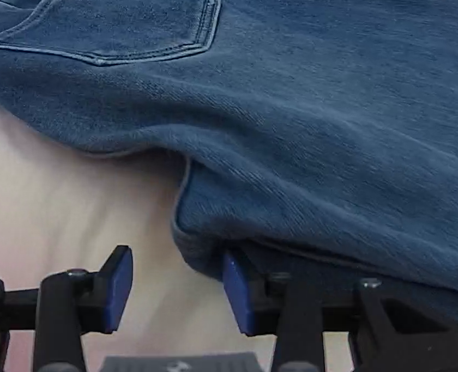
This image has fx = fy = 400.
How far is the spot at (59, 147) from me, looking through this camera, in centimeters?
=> 20.8 centimeters
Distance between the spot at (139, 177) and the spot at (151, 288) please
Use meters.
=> 0.056 meters
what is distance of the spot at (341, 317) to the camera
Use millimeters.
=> 88 millimeters
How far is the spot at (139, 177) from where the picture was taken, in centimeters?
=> 19.4 centimeters
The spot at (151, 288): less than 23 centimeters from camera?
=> yes
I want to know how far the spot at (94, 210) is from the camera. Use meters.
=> 0.190 meters
